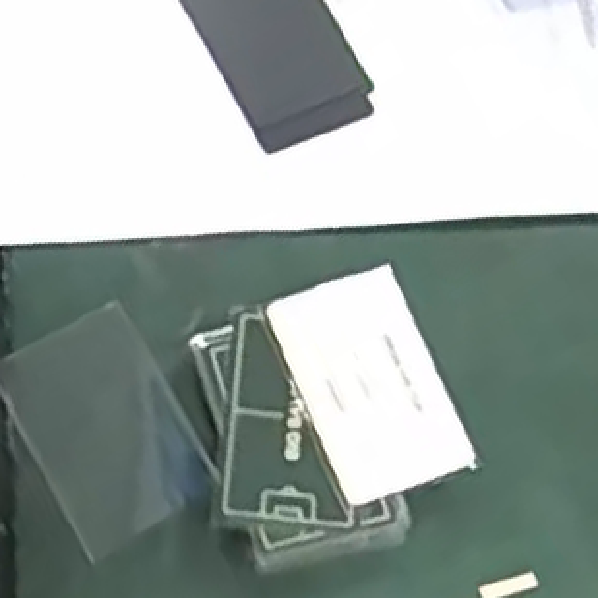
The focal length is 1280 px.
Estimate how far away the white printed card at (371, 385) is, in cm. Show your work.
Edges: (322, 282), (416, 488)
Physical size ≈ 8.7 cm
Size in pixels = √((416 - 322)² + (488 - 282)²) = 226 px
Depth = focal length × physical size / size in pixels = 1280 × 8.7 / 226 = 49.3 cm
